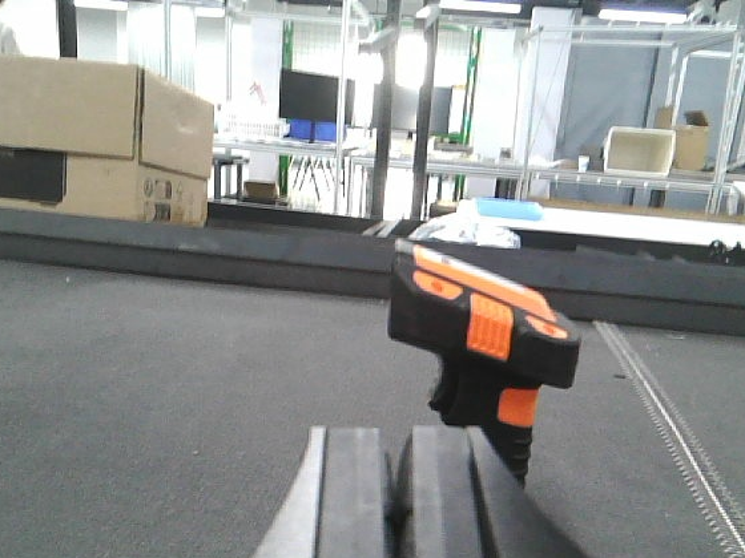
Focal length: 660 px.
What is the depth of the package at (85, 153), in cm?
96.6
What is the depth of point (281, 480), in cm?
45.8
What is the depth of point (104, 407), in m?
0.55
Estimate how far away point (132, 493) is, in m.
0.43
